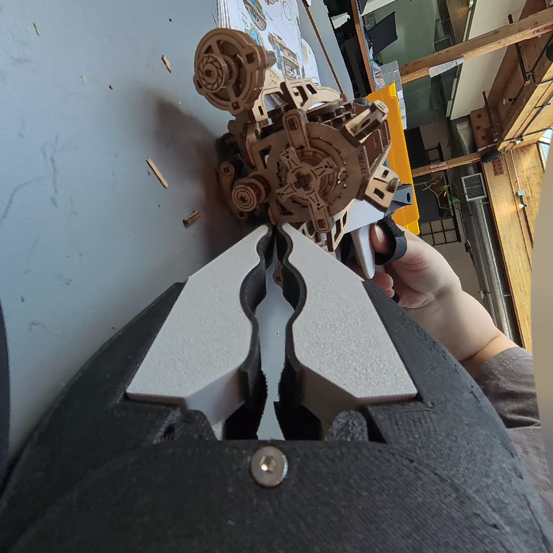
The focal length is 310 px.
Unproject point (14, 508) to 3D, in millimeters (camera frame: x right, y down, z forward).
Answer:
(-42, 37, 53)

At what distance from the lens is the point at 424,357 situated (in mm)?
74

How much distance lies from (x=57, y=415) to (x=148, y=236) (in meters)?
0.06

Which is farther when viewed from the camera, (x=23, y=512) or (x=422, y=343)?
(x=422, y=343)

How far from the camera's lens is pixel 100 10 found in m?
0.10

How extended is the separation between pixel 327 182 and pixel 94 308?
96mm

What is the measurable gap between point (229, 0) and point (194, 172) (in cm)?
14.3

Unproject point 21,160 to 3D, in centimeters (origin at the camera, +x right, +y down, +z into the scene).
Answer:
(-6.5, -3.0, 7.6)

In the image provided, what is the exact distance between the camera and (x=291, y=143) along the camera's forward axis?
0.400 ft

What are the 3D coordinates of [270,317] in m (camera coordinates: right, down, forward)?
(-0.003, 0.024, 0.191)

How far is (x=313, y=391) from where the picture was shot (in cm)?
7.2

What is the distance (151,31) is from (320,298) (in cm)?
13.4

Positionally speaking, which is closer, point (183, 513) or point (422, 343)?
point (183, 513)

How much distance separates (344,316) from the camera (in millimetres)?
85

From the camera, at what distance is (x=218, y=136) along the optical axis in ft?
0.53

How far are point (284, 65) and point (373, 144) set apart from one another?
15.8cm

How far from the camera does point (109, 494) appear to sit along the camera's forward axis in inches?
1.98

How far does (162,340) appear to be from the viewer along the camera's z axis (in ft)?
0.26

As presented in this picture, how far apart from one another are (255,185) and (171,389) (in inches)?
3.80

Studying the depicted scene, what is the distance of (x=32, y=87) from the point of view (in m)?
0.08
